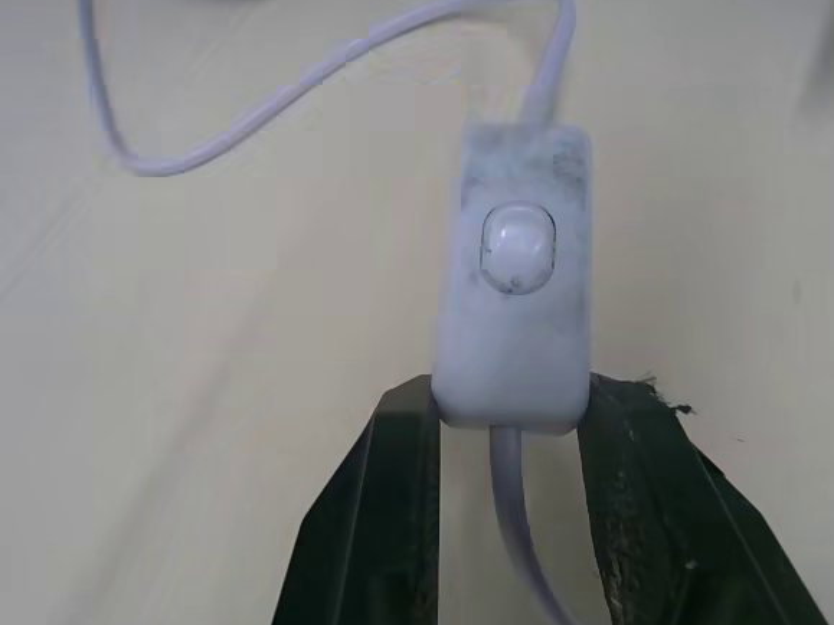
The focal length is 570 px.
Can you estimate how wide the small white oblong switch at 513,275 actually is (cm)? 1.1
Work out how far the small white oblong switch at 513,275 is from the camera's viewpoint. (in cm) 8.5
